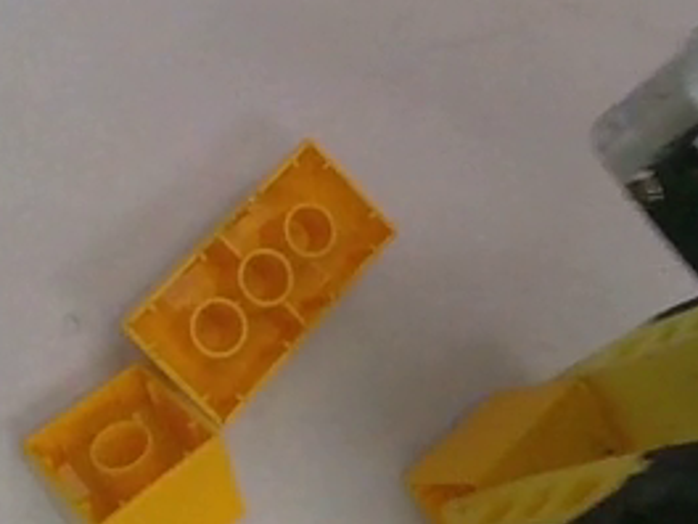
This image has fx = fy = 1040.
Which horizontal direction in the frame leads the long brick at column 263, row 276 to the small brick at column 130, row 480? left
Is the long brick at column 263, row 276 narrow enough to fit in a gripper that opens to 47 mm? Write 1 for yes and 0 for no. 1
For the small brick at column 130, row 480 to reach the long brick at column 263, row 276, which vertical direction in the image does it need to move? up
